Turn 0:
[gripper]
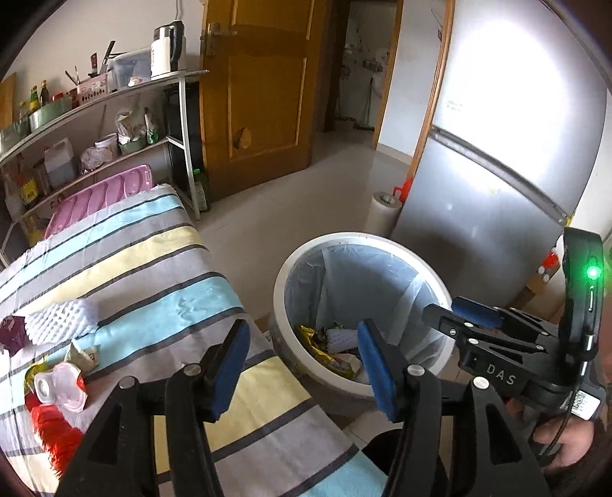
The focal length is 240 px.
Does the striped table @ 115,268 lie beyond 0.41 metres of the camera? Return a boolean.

false

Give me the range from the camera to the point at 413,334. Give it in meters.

0.329 metres

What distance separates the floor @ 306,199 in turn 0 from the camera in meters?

1.322 metres

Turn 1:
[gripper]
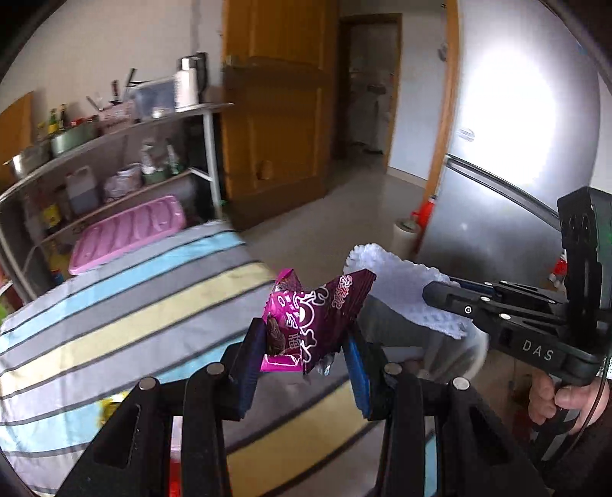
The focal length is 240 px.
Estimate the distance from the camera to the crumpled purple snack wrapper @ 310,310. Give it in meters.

0.092 metres

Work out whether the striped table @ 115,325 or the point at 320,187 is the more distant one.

the point at 320,187

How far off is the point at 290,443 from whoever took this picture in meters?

0.152 metres

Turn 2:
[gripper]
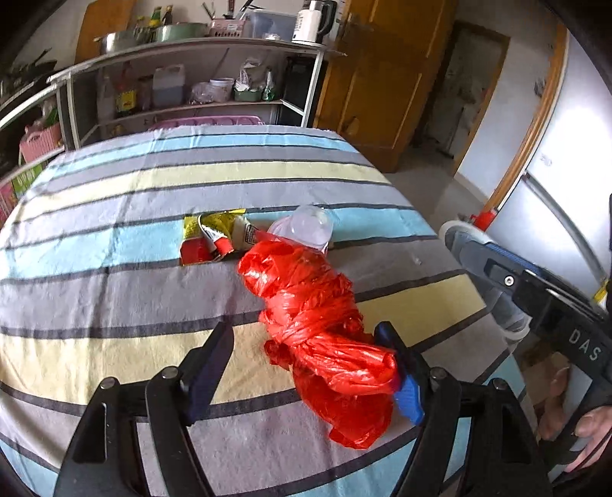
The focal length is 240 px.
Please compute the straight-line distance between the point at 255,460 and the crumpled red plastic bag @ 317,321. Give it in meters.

0.080 metres

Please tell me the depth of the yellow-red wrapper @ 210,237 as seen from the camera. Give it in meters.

0.146 metres

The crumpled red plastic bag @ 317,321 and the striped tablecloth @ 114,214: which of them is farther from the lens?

the striped tablecloth

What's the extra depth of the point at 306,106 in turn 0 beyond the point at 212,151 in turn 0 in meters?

0.220 metres

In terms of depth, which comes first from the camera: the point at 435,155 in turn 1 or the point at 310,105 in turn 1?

the point at 435,155 in turn 1

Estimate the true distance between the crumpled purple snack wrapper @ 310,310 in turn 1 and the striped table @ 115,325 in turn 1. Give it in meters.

0.281 metres

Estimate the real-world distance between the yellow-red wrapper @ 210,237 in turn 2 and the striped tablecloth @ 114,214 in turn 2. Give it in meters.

0.122 metres

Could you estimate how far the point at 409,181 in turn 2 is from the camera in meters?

1.601 metres

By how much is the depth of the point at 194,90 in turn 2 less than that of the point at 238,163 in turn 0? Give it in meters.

0.375 metres

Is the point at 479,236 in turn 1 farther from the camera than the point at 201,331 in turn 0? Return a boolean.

true

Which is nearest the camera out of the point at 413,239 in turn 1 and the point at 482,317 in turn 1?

the point at 482,317 in turn 1

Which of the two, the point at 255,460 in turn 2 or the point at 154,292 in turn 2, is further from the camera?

the point at 154,292 in turn 2

